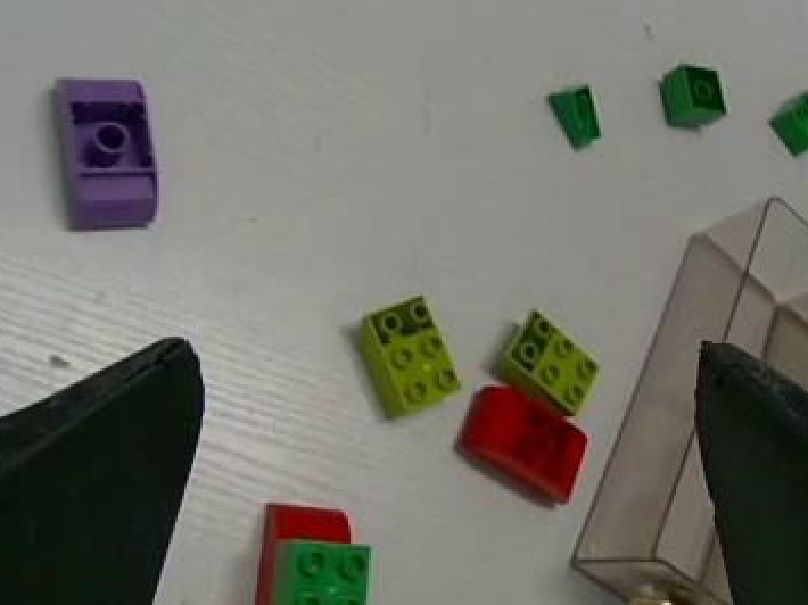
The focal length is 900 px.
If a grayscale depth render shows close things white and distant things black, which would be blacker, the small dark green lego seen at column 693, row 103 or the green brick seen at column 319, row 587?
the small dark green lego
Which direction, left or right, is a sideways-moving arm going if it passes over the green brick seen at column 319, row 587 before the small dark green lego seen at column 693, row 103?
right
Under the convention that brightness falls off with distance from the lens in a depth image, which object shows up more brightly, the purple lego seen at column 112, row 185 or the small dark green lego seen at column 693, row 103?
the purple lego
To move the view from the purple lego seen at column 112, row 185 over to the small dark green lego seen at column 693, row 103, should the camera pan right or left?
right
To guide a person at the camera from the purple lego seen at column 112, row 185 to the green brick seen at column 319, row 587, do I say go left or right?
right
